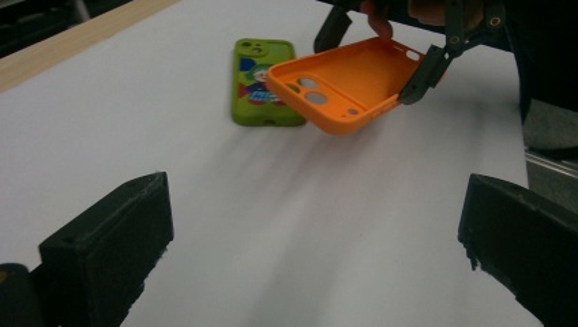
How much more depth does the spot at pixel <164, 146> have than the spot at pixel <271, 244>? -> Estimated 5.0 centimetres.
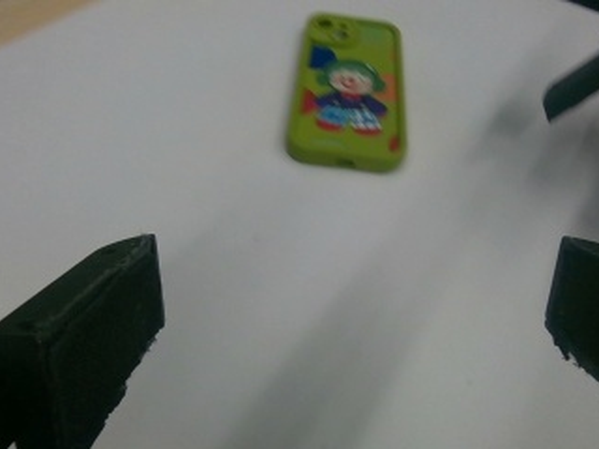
How much more depth does the spot at pixel <259, 100> have than the spot at pixel <12, 221>? -> Estimated 6.1 centimetres.
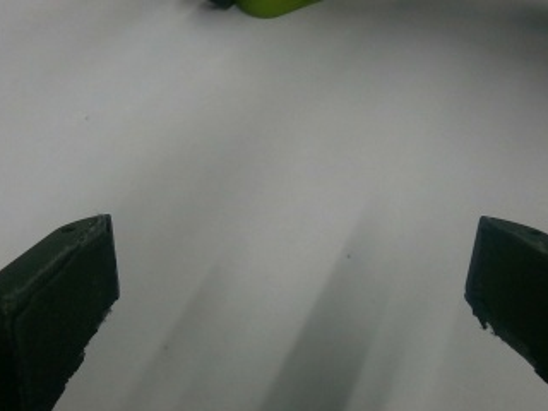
How much more depth does the spot at pixel <161, 36> have than the spot at pixel <17, 269>? -> Estimated 12.7 centimetres.
